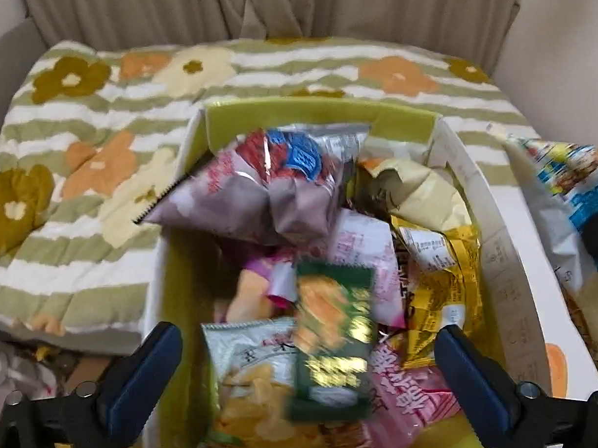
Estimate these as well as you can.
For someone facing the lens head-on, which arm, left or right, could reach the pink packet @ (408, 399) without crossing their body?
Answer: left
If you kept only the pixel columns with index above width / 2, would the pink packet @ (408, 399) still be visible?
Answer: yes
